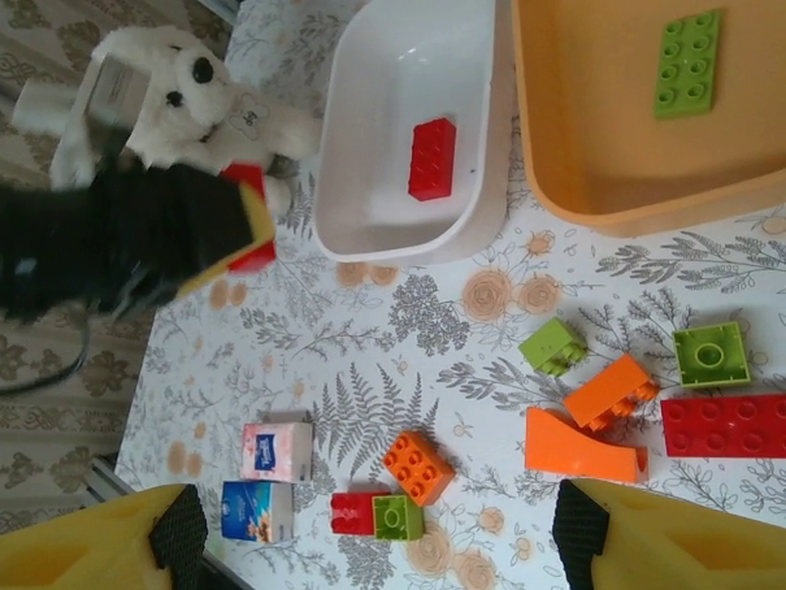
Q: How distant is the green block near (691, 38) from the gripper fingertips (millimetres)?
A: 368 mm, roughly.
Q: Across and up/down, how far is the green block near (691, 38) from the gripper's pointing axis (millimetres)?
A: The gripper should go 204 mm right and 94 mm up.
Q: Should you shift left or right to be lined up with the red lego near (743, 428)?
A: Going by the photo, right.
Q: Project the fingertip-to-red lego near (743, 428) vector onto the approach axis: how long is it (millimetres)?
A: About 137 mm, forward only.
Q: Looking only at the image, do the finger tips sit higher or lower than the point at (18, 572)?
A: In the image, the finger tips appear higher than the point at (18, 572).
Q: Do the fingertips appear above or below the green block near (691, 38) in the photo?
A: In the photo, the fingertips are below the green block near (691, 38).
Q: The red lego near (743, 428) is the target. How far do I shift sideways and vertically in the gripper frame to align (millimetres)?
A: Aligning the claw with the red lego near (743, 428) in the tool frame takes 190 mm right and 91 mm down.
